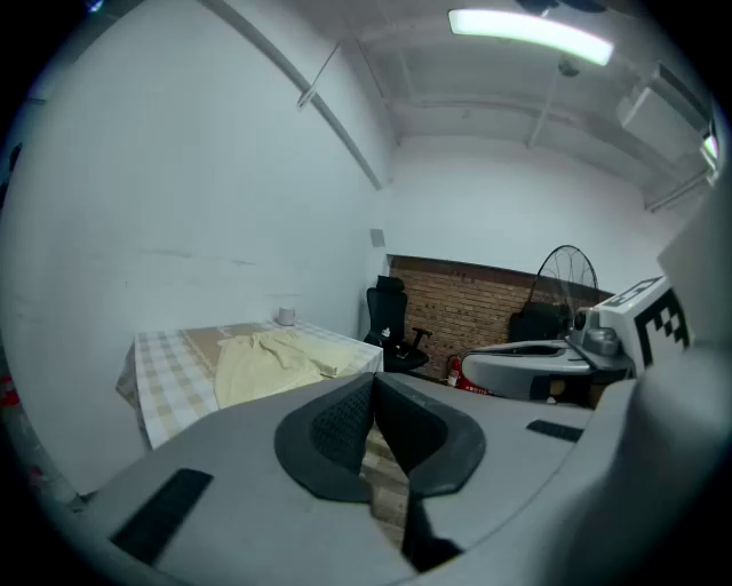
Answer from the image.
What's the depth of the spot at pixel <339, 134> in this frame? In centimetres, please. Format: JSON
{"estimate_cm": 95}
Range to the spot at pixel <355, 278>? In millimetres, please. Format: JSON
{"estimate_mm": 1637}
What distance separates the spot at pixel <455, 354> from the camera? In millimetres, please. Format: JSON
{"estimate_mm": 1772}
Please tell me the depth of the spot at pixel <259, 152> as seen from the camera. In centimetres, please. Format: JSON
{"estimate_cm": 54}
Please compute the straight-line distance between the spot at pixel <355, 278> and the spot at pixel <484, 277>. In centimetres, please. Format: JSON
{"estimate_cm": 139}
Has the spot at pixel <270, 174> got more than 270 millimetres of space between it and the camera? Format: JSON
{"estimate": true}
